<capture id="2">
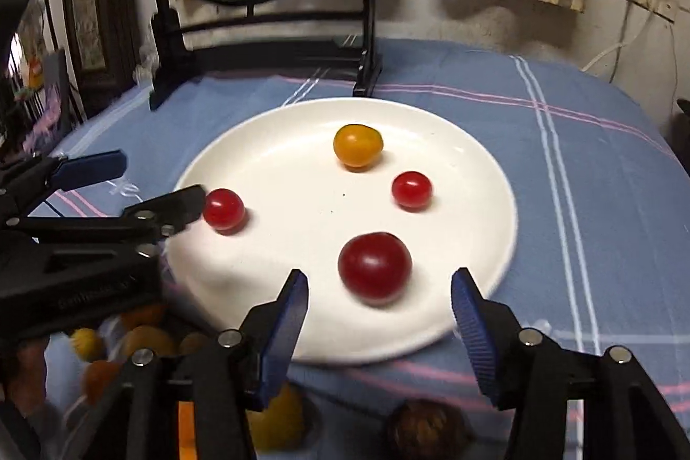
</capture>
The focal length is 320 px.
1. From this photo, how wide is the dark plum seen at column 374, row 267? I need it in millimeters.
40 millimeters
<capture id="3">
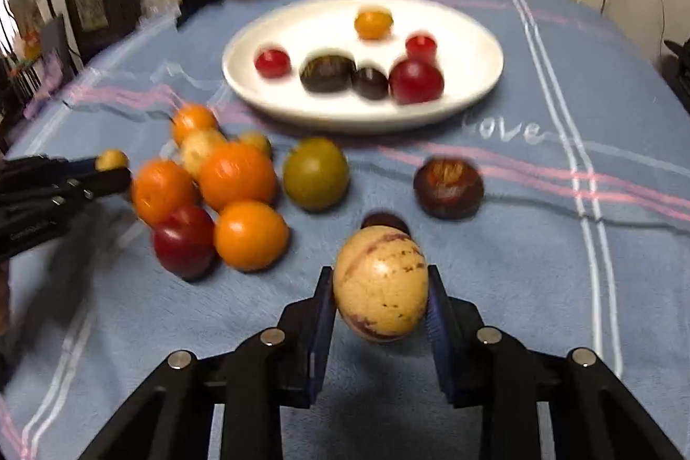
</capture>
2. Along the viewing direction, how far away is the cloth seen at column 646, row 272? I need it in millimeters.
146 millimeters
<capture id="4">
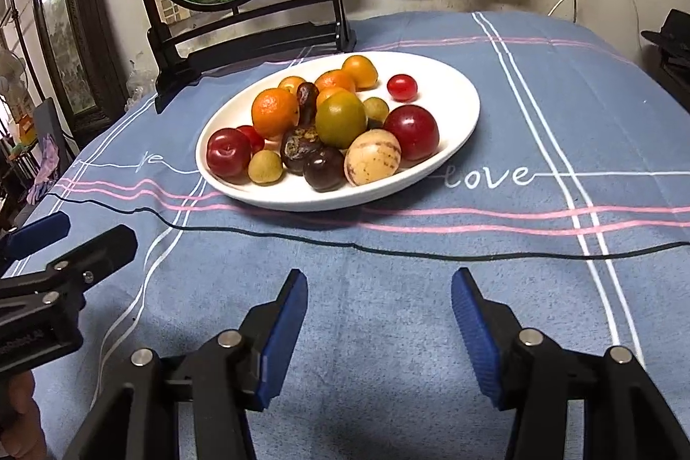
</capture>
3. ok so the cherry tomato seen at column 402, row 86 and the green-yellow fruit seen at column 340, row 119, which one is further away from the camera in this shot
the cherry tomato
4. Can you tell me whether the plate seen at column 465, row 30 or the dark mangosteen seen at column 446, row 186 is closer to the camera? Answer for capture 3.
the dark mangosteen
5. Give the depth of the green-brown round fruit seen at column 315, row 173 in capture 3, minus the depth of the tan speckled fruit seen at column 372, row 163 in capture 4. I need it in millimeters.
-29 millimeters
